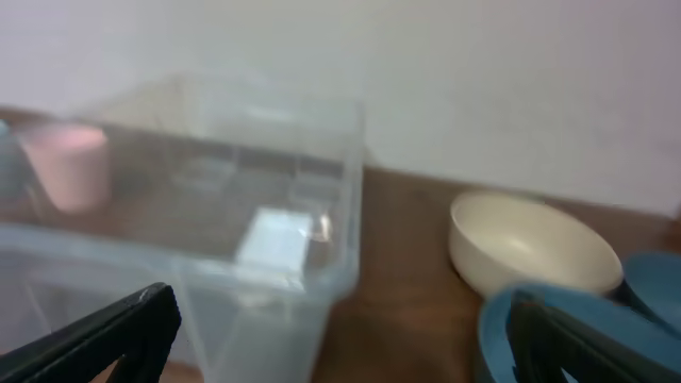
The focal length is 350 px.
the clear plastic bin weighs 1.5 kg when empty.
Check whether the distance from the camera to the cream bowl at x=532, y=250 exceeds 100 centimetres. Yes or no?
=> No
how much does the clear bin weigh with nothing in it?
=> 1.5 kg
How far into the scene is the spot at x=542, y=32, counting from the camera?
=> Approximately 50.6 centimetres
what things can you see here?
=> a clear plastic bin, a pink cup, a cream bowl, blue bowls, black gripper fingers
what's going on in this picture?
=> a blurry view from between two black gripper fingers shows a clear plastic bin on a brown wooden surface, with a pink cup at the left and cream and blue bowls on the right.
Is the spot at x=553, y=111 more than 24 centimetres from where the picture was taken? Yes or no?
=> Yes
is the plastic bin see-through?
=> yes, it's clear
